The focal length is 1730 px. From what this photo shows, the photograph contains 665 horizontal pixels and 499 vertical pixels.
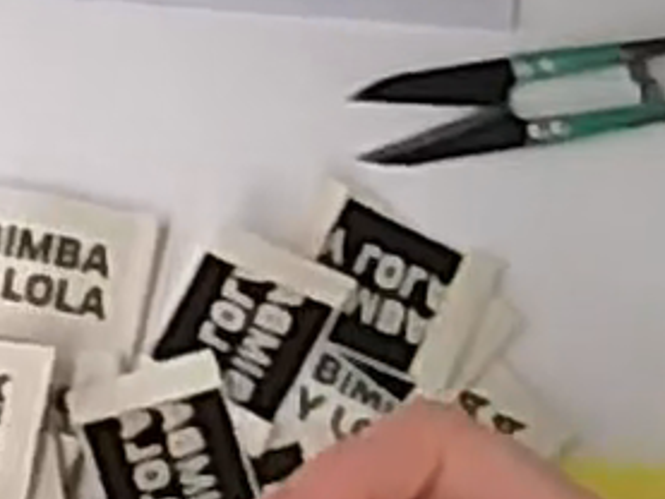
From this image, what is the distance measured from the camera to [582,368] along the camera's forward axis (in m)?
0.410

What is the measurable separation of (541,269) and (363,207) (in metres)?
0.045

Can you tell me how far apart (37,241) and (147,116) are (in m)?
0.039

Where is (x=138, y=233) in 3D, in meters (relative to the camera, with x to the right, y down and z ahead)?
(-0.044, -0.004, 0.393)

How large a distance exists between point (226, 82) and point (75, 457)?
0.306ft

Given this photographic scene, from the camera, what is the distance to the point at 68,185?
0.394m

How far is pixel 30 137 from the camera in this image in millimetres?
396

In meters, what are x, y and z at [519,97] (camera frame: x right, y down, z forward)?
(0.044, -0.036, 0.408)

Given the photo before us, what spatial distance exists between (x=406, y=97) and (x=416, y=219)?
0.029 meters

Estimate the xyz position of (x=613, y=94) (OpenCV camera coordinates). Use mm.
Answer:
(66, -37, 411)

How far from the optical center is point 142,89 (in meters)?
0.399

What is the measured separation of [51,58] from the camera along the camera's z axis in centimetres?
39.7

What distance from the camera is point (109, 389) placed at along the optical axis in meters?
0.384

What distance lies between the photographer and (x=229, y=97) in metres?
0.403

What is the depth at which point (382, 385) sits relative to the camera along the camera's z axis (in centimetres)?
39.4

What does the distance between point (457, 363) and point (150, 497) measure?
0.076 meters

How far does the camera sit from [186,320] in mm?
393

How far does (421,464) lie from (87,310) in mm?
105
